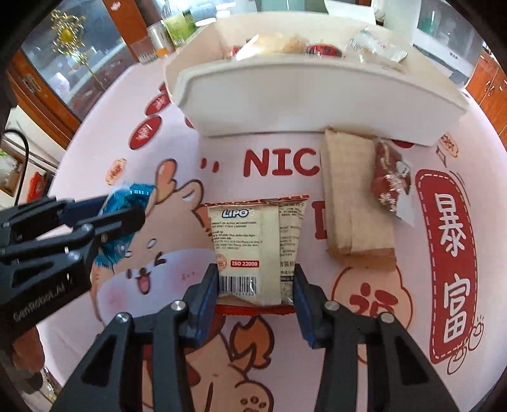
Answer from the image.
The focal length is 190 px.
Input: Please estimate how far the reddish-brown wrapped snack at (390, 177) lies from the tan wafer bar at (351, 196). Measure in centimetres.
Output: 3.8 cm
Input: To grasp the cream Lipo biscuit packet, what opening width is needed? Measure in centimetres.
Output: 4.7 cm
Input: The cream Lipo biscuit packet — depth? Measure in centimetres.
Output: 10.7 cm
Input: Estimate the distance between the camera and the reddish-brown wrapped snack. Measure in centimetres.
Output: 12.2 cm
